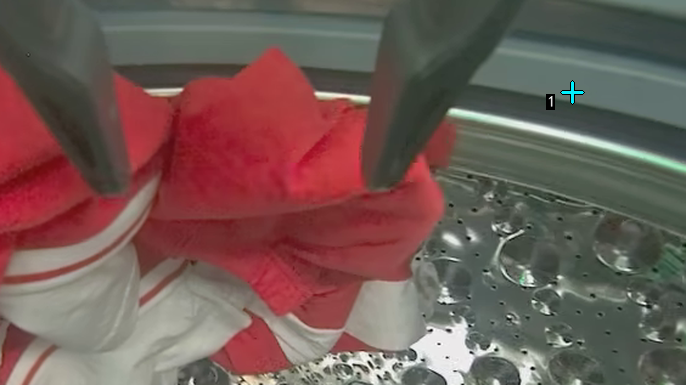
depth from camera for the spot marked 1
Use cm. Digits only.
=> 16
